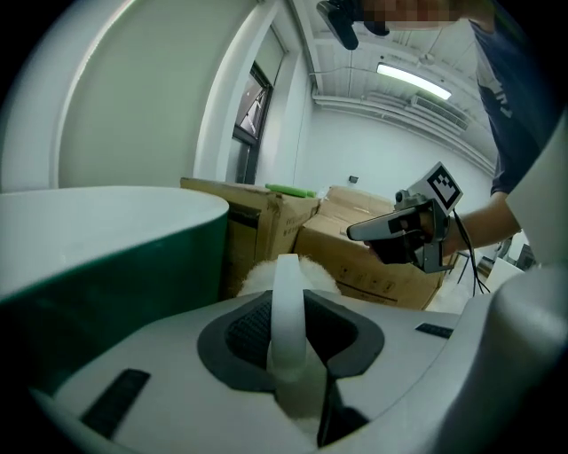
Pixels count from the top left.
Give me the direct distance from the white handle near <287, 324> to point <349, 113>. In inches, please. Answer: 135.2 in
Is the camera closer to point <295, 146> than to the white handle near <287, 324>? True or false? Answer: false
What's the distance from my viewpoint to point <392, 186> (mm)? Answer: 2275 mm
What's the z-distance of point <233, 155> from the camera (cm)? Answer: 136.4 cm
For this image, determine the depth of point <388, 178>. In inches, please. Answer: 89.2 in
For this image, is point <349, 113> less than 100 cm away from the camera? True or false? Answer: false
